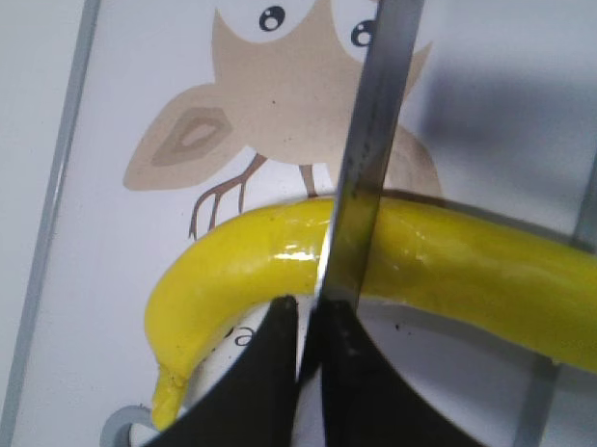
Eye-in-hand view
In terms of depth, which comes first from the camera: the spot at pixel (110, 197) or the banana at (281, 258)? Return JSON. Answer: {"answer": "banana at (281, 258)"}
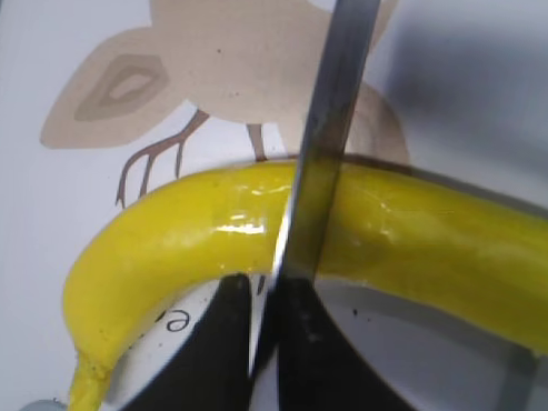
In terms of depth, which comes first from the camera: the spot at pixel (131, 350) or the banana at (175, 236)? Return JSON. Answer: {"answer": "banana at (175, 236)"}
